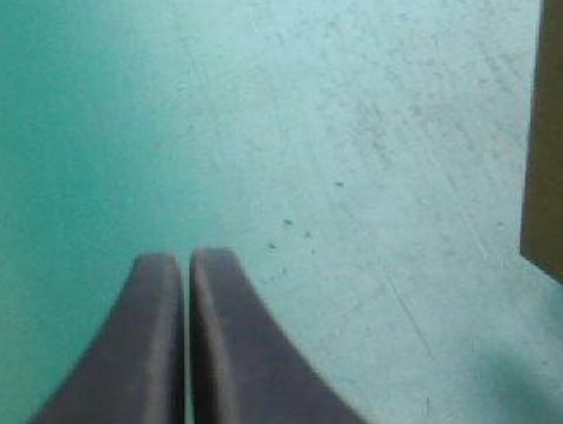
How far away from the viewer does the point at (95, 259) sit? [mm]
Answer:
I'd estimate 399 millimeters.
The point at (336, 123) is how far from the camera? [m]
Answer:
0.420 meters.
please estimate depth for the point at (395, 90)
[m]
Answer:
That's 0.425 meters.
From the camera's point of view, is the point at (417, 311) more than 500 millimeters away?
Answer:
No
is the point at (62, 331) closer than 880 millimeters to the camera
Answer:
Yes
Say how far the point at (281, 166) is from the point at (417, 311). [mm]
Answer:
Best guess: 91 millimeters.
